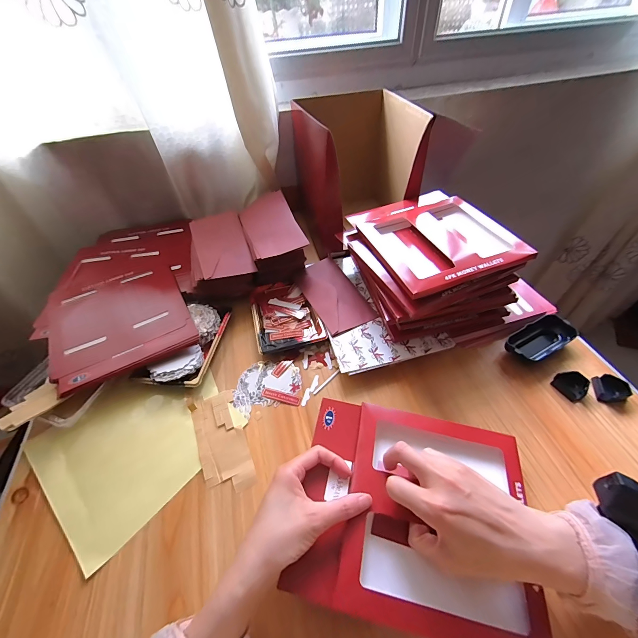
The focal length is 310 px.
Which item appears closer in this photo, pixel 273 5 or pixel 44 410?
pixel 44 410

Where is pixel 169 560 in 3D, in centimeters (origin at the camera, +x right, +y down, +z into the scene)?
(-16.2, 26.0, 32.9)

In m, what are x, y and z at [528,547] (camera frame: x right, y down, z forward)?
(0.169, 0.184, 0.247)

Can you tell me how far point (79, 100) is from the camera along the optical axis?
1.851 ft

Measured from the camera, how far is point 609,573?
0.749 feet

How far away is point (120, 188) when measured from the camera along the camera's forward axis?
0.674 metres

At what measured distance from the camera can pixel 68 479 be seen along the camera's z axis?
389mm

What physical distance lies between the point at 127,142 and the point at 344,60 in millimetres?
493

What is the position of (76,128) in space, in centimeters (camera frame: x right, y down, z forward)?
(-46.5, -36.7, 58.6)

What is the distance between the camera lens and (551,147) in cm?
108.9

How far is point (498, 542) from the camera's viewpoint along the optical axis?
25.1cm

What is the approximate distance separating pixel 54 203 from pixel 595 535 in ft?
3.247

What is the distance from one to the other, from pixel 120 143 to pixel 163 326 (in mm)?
407

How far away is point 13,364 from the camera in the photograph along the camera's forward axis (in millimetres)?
909

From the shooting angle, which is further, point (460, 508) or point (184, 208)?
point (184, 208)

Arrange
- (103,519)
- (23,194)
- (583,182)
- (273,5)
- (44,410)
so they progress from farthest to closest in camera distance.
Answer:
(583,182) > (273,5) > (23,194) > (44,410) > (103,519)

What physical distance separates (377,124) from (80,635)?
3.036 feet

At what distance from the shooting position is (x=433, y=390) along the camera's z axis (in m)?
0.448

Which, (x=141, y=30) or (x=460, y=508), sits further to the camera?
(x=141, y=30)

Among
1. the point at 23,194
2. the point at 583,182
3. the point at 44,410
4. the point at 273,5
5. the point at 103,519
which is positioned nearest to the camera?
the point at 103,519

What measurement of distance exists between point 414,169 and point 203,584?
2.156 ft

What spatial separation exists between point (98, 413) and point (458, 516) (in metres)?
0.479

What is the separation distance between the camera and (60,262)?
2.463 feet
